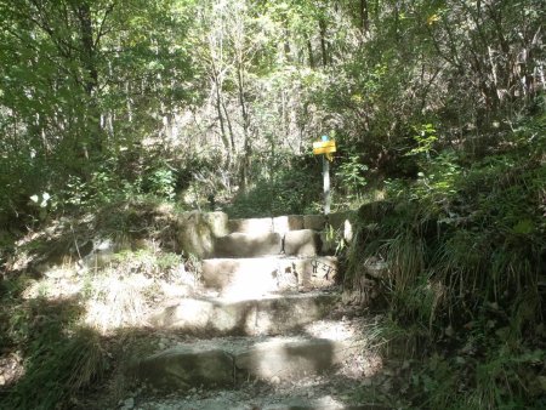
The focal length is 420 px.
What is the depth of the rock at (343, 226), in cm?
414.1
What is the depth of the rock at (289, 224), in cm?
527.3
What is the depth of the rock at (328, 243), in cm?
438.7
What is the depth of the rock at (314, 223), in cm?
505.1
